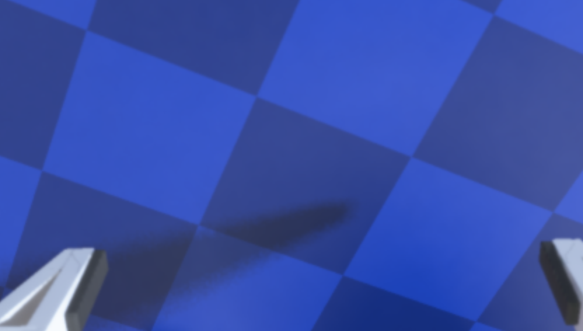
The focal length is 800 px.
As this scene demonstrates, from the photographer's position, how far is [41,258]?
19.2 centimetres

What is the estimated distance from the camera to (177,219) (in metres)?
0.185

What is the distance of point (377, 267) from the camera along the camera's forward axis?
0.622 ft

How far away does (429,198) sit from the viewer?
0.178m
